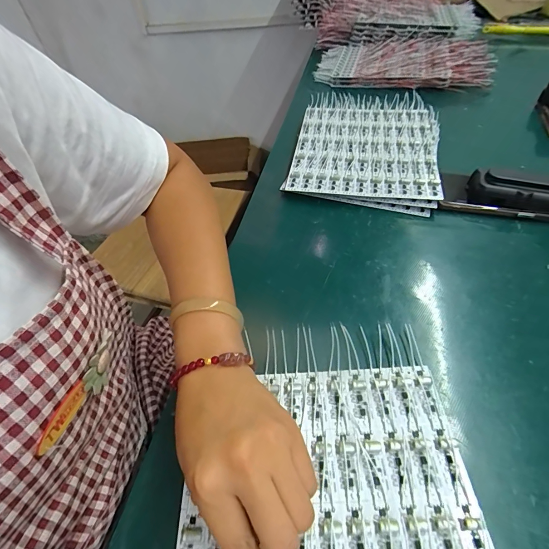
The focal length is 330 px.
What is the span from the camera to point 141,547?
0.22 metres

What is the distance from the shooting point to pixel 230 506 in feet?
0.57

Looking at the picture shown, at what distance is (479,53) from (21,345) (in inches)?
35.52

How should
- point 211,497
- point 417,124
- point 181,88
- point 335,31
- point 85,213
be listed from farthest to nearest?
1. point 181,88
2. point 335,31
3. point 417,124
4. point 85,213
5. point 211,497

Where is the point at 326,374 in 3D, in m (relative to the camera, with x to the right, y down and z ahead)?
(0.045, 0.086, 0.284)

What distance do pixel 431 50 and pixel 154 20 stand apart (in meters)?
1.11

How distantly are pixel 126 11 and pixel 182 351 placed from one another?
1.58 metres

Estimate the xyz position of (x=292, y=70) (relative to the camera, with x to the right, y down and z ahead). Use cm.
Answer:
(6.5, -74.0, 119.6)

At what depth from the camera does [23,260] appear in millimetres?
196

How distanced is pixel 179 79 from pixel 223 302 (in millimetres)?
1526

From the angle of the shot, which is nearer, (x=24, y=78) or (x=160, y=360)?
(x=24, y=78)

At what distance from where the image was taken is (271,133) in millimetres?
1484

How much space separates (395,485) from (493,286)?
0.729ft

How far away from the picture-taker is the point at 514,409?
259 millimetres

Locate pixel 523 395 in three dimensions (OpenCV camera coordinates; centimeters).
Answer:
(19.9, 9.7, 26.4)

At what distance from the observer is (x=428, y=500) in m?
0.22

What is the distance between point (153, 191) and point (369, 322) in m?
0.24

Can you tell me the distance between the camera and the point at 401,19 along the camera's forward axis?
75.5cm

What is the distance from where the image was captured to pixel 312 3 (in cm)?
96.6

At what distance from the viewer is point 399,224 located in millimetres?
411

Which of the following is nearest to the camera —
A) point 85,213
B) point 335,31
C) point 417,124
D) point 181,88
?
point 85,213

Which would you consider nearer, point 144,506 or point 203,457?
point 203,457

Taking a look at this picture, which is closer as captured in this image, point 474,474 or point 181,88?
point 474,474
